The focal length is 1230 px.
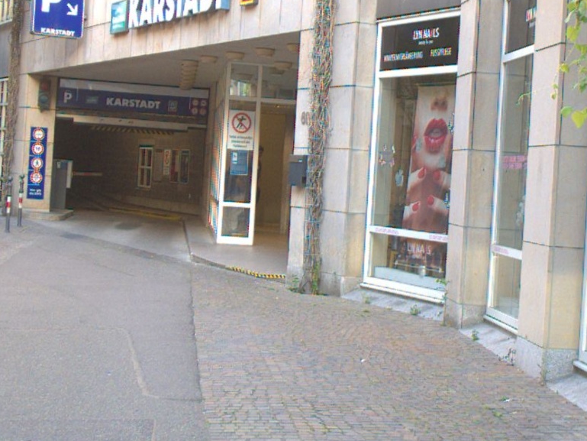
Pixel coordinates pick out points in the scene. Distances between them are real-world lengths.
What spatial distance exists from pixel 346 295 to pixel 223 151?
482 inches

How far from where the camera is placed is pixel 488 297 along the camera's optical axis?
489 inches

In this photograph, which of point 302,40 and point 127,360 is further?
point 302,40

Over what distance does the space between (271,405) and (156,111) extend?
2199 centimetres

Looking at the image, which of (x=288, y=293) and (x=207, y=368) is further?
(x=288, y=293)

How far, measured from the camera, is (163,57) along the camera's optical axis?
2205 centimetres

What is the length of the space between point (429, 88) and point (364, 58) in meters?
1.03

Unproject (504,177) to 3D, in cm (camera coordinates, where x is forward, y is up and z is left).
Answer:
(1233, 41, -212)

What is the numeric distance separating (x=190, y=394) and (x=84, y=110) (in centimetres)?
2192

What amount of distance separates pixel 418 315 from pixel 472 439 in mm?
6191

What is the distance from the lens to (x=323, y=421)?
761cm

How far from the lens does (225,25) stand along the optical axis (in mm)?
18649

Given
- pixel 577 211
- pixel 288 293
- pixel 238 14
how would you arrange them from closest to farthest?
pixel 577 211
pixel 288 293
pixel 238 14

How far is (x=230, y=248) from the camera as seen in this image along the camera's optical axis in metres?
20.7

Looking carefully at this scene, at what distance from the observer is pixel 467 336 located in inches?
462

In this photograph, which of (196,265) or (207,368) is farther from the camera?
(196,265)

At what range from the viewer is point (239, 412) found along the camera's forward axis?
7.84 meters

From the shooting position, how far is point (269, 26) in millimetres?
17185

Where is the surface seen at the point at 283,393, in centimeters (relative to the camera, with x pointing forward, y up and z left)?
(848, -112, 7)

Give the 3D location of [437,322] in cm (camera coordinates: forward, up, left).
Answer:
(1269, -100, -148)

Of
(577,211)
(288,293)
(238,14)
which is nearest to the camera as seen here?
(577,211)

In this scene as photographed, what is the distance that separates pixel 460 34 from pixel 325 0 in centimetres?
296

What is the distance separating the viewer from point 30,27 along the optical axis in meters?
24.4
